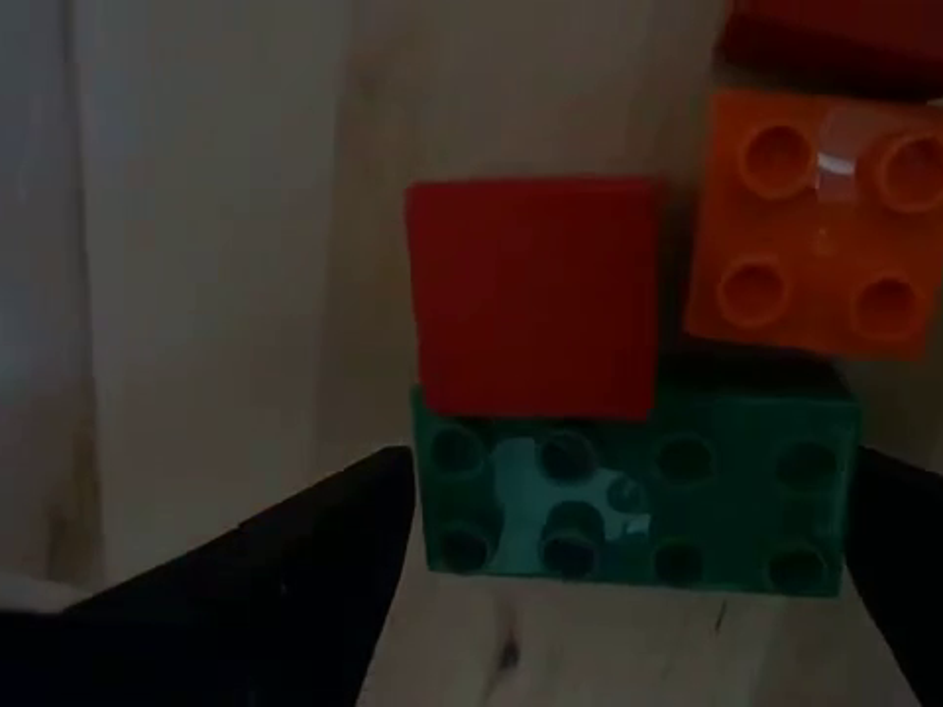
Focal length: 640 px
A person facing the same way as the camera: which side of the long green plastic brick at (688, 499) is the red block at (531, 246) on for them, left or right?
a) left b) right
a

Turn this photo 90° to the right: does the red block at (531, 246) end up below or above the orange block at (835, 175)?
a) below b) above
b

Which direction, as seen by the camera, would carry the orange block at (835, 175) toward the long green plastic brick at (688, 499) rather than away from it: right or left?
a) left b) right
a

